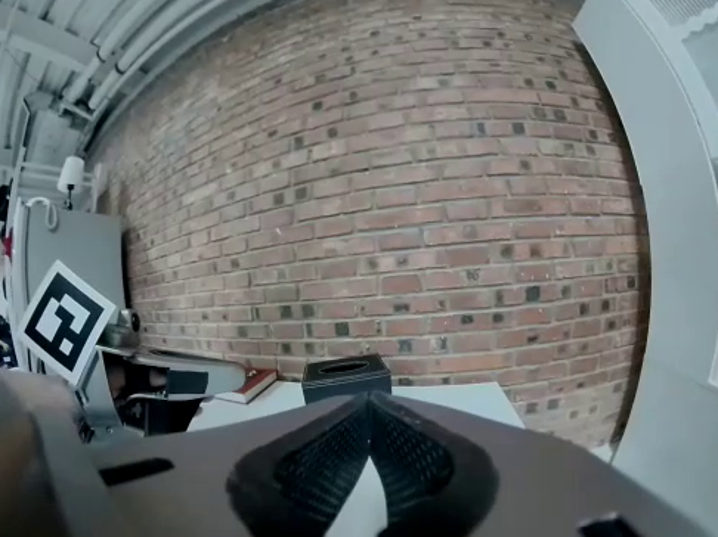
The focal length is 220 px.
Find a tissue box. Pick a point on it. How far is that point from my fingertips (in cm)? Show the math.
Where the fingertips would meet: pixel (360, 384), depth ~ 10.7 cm
Tissue box: pixel (344, 376), depth ~ 47.4 cm
Ahead = object depth - fingertip depth = 47.4 - 10.7 = 36.7 cm
Right of the fingertips ~ -5.8 cm
Down from the fingertips ~ 16.5 cm
Straight-line distance = sqrt(ahead**2 + right**2 + down**2) = sqrt(36.7**2 + (-5.8)**2 + 16.5**2) = 40.7 cm
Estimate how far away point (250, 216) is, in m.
0.651
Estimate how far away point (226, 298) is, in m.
0.686
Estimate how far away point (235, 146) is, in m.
0.650
